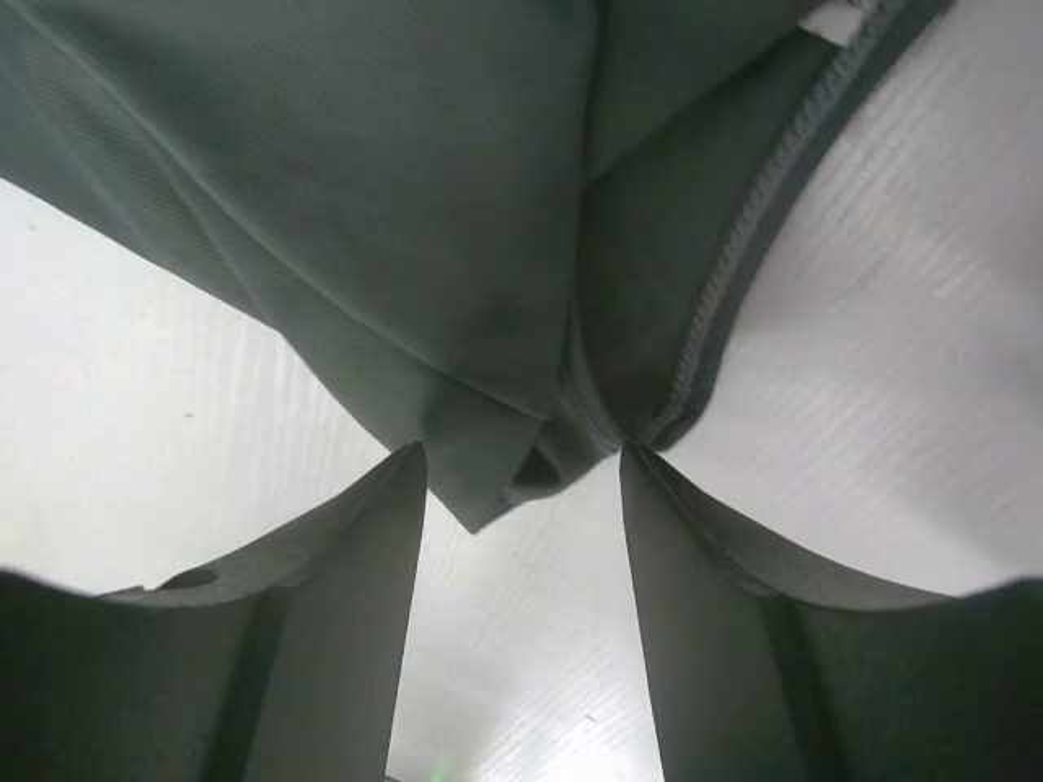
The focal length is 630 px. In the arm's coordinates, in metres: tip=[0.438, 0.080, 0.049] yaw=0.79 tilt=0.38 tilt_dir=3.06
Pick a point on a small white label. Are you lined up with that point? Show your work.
Small white label: pixel (831, 25)
Where the gripper would land: (534, 436)
Offset right in the picture ≈ 0.049 m
Offset up in the picture ≈ 0.087 m
Picture right, in the arm's axes = (cos(yaw), sin(yaw)) = (cos(0.79), sin(0.79)) = (0.704, 0.710)
Picture up, in the arm's axes = (-sin(yaw), cos(yaw)) = (-0.710, 0.704)
Move = offset right · picture right + offset up · picture up = 0.049 · (0.704, 0.710) + 0.087 · (-0.710, 0.704) = (-0.027, 0.096) m
Target = tip + move = (0.438, 0.080) + (-0.027, 0.096) = (0.411, 0.176) m
Distance to move = √((-0.027)² + 0.096²) = 0.100 m
Lined up (within 0.02 m)? 0.100 ≥ 0.02, so no
